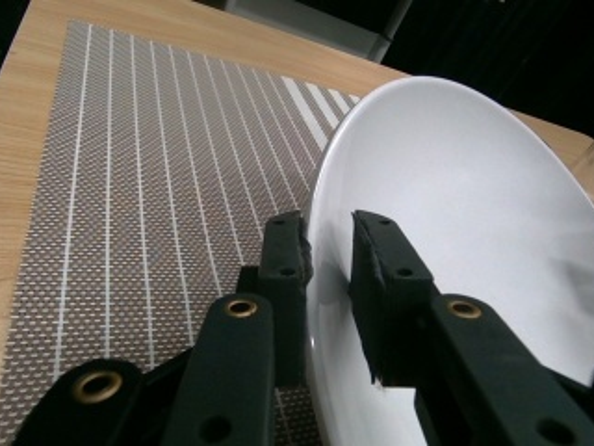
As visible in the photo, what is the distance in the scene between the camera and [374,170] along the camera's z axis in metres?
0.164

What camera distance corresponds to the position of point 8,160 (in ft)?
0.506

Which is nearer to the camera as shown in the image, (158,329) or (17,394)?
(17,394)

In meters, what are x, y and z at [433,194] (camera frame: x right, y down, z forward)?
(0.064, -0.013, 0.189)

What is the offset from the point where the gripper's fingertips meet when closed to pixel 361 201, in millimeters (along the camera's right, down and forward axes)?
(17, -16, 43)

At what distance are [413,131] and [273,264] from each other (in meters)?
0.118

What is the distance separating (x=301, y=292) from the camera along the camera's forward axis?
77mm

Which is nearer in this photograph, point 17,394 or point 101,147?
point 17,394

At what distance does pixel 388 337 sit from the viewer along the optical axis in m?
0.075

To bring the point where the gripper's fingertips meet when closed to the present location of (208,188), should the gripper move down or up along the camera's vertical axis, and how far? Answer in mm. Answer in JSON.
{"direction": "up", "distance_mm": 24}

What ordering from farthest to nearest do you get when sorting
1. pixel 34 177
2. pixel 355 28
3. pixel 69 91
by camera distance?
pixel 355 28, pixel 69 91, pixel 34 177

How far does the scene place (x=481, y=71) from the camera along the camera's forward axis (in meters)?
2.390

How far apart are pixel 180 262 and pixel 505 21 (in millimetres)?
2605

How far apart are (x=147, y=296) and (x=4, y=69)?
14.7cm

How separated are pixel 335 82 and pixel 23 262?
12.02 inches

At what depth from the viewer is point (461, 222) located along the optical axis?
194 millimetres

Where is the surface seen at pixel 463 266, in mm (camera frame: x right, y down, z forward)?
(76, 20, 186)

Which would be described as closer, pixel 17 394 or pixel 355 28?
pixel 17 394

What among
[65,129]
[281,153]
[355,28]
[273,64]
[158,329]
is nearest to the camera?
[158,329]

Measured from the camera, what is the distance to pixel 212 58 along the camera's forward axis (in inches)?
11.76

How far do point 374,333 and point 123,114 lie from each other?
0.595 feet

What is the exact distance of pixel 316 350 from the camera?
8.2cm

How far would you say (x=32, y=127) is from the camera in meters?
0.173

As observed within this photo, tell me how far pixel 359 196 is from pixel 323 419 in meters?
0.092

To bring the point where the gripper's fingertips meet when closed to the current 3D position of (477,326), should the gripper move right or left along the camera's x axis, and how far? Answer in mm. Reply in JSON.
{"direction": "right", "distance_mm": 21}

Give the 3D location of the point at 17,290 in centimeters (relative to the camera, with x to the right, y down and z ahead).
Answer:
(-8.5, 2.1, 12.0)

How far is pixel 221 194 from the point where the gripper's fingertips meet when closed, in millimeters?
92
